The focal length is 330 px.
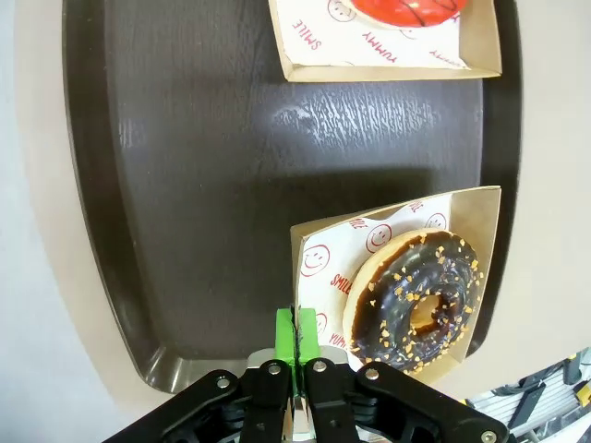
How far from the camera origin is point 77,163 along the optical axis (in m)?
0.169

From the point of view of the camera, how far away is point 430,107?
19.7cm

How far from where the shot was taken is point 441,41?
17.7 centimetres

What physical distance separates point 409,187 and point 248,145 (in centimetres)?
10.9

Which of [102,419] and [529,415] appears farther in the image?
[529,415]

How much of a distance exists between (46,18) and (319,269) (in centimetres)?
24.9

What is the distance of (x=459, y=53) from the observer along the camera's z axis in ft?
0.586

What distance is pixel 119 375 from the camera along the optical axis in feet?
0.854

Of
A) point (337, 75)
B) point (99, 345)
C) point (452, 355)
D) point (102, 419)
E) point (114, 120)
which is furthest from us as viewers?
point (102, 419)

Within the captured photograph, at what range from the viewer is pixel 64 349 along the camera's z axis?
24.7 cm

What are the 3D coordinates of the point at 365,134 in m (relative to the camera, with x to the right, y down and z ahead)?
(0.044, -0.057, 0.201)

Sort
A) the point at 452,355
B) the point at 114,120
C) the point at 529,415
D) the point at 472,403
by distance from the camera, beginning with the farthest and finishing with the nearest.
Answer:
the point at 529,415 → the point at 472,403 → the point at 452,355 → the point at 114,120

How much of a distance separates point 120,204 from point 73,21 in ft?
0.412

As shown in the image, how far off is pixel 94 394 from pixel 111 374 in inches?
1.96

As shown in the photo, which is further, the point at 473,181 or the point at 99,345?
the point at 99,345

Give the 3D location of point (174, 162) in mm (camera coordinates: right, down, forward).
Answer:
(-76, -40, 198)

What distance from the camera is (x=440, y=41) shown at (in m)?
0.178

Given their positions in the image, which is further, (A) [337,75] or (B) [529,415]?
(B) [529,415]

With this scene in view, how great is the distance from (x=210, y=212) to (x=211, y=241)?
2.0cm

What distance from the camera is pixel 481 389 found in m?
0.310

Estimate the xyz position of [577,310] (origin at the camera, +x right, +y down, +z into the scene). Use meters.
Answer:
(0.338, 0.101, 0.288)

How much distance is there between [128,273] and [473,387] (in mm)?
359

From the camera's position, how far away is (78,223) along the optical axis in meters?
0.208
